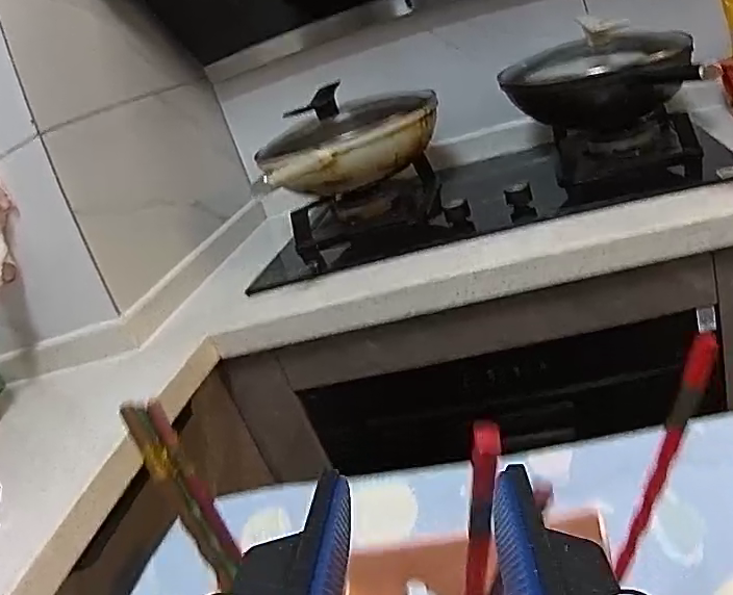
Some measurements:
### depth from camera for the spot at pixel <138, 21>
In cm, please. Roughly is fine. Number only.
110

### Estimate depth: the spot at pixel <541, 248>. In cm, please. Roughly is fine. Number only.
76

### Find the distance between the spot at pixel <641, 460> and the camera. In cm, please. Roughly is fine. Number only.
44

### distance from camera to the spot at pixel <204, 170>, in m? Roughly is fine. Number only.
1.25

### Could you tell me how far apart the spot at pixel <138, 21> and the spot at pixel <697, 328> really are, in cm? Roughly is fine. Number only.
109

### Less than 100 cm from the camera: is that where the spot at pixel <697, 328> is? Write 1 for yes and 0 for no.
1

